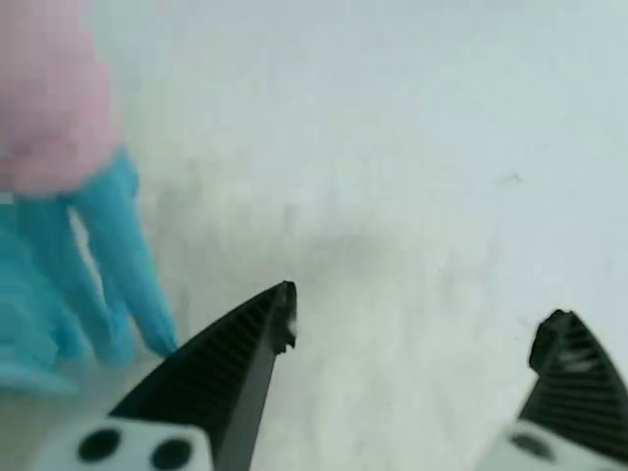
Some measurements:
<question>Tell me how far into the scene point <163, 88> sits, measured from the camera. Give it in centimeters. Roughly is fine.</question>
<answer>26 cm</answer>
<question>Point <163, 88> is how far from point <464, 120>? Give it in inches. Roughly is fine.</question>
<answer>8 in</answer>
